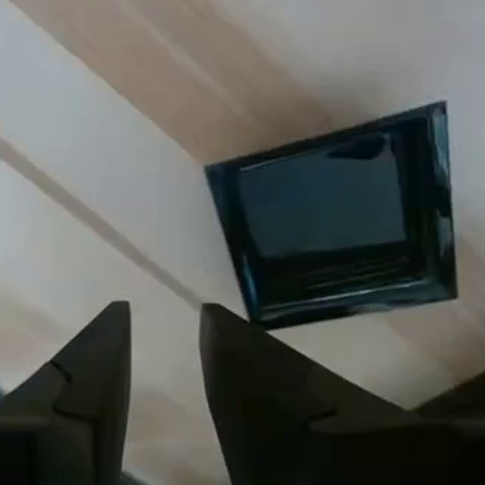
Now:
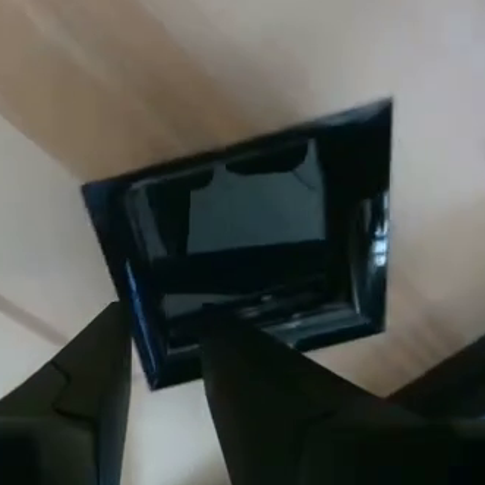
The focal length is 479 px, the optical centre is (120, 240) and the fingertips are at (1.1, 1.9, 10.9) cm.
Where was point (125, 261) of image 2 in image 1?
[237, 230]
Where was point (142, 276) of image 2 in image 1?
[249, 238]
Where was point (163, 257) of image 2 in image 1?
[267, 227]
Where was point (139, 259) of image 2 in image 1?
[246, 224]
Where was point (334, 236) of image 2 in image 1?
[411, 217]
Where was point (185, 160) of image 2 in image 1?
[282, 149]
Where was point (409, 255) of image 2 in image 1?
out of view
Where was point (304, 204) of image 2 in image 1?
[384, 189]
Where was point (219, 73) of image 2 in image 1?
[307, 85]
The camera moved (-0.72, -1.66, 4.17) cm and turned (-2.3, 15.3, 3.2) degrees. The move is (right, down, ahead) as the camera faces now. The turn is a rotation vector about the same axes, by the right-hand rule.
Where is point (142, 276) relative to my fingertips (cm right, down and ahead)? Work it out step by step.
Match in image 1: (249, 238)
Lens distortion: small
Without the rotation = (249, 238) rotated by (2.3, -15.3, -3.2) degrees = (117, 216)
Parallax in y = 216 - 276 = -60 px
Pixels from centre = 216 - 240 = -24 px
Depth = (focal length * move down - pixels from centre * move ahead) / parallax = (479 * (-1.66) - (-24) * 4.17) / (-60) = (-795.14 - (-100.08)) / (-60) = -695.06 / (-60) = 11.6 cm
Right of the camera = (x - centre x) * depth / focal length = (142 - 120) * 11.6 / 479 = 0.5 cm
Down from the camera = (y - centre y) * depth / focal length = (276 - 240) * 11.6 / 479 = 0.9 cm
Offset = (right, down, depth) - fingertips = (0.5, 0.9, 11.6) - (1.1, 1.9, 10.9) = (-0.6, -1.0, 0.7) cm
Is that point where the fingertips would close? maybe
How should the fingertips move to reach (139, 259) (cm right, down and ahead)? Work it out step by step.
Match in image 1: (246, 224)
Lens distortion: small
Without the rotation = (246, 224) rotated by (2.3, -15.3, -3.2) degrees = (114, 202)
Parallax in y = 202 - 259 = -57 px
Pixels from centre = 202 - 240 = -38 px
Depth = (focal length * move down - pixels from centre * move ahead) / parallax = (479 * (-1.66) - (-38) * 4.17) / (-57) = (-795.14 - (-158.46)) / (-57) = -636.68 / (-57) = 11.2 cm
Right of the camera = (x - centre x) * depth / focal length = (139 - 120) * 11.2 / 479 = 0.4 cm
Down from the camera = (y - centre y) * depth / focal length = (259 - 240) * 11.2 / 479 = 0.4 cm
Offset = (right, down, depth) - fingertips = (0.4, 0.4, 11.2) - (1.1, 1.9, 10.9) = (-0.7, -1.5, 0.3) cm
Is that point where the fingertips would close? maybe
